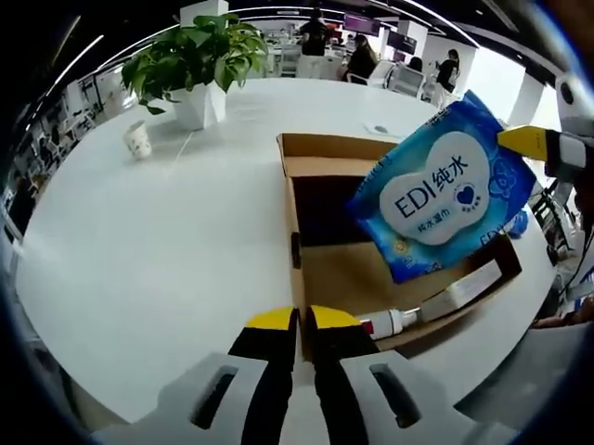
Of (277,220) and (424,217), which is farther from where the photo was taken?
(277,220)

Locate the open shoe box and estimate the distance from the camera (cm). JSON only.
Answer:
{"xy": [325, 241], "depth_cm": 22.8}

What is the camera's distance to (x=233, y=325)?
0.173m

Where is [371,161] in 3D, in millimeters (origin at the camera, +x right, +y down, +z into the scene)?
(124, -108, 330)

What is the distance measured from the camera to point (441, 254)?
0.469 feet

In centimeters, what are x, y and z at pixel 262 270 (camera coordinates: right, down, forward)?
(-4.7, 5.6, 21.4)

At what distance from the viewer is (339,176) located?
177 mm

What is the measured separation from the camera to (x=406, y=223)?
0.154 metres

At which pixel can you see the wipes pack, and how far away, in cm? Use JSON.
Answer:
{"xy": [445, 197], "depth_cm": 12.7}

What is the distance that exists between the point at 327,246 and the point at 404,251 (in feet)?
0.313

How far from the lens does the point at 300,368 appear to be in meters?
0.153

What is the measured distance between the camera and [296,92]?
61.3 cm

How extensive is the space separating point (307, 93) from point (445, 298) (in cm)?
72.9

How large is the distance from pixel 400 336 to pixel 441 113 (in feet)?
0.613

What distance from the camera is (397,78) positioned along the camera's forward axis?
2.232 metres

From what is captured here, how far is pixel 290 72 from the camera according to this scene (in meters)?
2.301

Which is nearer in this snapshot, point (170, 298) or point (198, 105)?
point (170, 298)

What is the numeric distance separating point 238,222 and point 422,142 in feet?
0.749

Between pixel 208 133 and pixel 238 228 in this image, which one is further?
pixel 208 133
